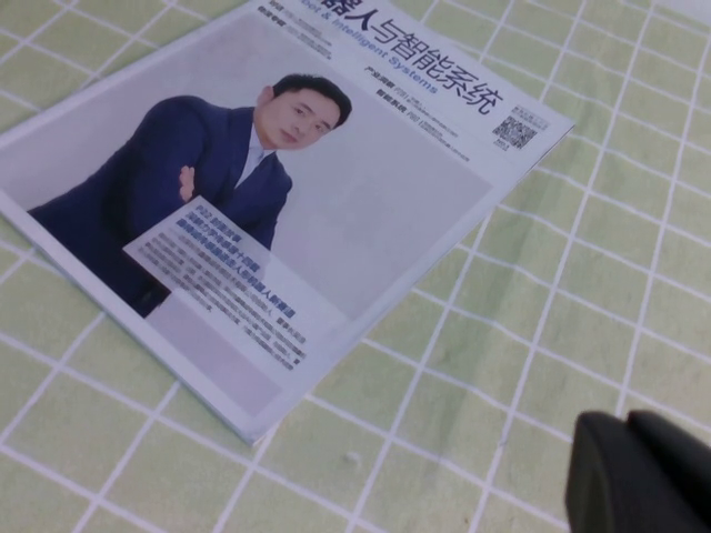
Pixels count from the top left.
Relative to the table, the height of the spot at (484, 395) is 0 centimeters.
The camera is 30 centimeters above the table.
